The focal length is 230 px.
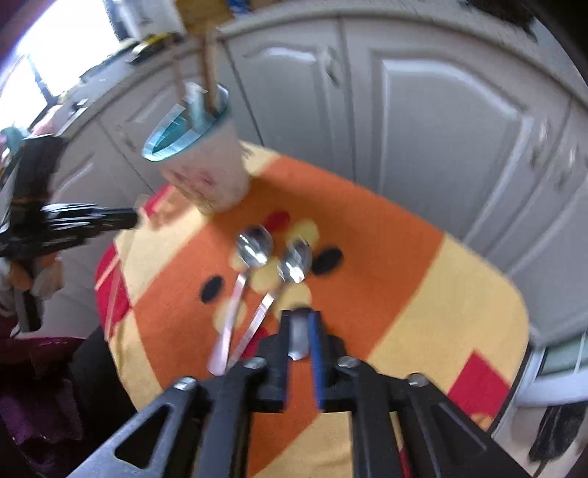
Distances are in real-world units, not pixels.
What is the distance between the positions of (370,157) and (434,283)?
1.491ft

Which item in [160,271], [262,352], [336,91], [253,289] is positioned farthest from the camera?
[336,91]

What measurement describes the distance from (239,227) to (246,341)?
0.14 m

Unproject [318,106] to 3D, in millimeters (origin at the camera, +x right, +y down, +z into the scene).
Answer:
(61, -412, 503)

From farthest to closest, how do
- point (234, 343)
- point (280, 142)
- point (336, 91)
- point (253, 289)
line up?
point (280, 142), point (336, 91), point (253, 289), point (234, 343)

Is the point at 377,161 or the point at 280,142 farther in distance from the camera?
the point at 280,142

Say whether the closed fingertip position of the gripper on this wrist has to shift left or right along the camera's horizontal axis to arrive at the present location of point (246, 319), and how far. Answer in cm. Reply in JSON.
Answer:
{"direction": "left", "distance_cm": 5.0}

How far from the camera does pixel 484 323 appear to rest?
0.16 meters

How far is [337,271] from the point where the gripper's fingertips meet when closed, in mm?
103

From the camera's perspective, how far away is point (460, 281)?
18.6 centimetres

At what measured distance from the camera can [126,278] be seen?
0.913 feet

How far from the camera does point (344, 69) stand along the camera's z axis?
35.4cm

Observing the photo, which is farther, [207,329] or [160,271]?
[160,271]

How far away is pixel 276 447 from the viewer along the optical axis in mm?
149

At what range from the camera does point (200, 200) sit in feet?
0.88

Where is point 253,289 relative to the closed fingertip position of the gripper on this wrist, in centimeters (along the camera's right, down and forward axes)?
(-4.4, -0.7, 10.0)

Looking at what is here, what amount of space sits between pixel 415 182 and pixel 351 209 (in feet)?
1.15

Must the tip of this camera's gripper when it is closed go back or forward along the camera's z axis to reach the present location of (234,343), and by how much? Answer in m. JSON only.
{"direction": "forward", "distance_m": 0.076}

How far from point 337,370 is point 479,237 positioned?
0.57 meters

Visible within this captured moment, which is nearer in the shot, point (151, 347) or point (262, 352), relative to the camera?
point (262, 352)

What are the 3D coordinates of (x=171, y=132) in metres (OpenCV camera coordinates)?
(-0.172, -0.178, 0.243)

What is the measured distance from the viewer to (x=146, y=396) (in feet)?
0.61

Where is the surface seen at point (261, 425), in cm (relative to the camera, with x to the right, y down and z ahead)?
(-3.1, 14.7, 16.2)

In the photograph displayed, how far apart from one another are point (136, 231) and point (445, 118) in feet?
1.98

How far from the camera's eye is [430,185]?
449 mm

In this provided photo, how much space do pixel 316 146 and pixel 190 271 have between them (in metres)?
0.58

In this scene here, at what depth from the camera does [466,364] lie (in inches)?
5.86
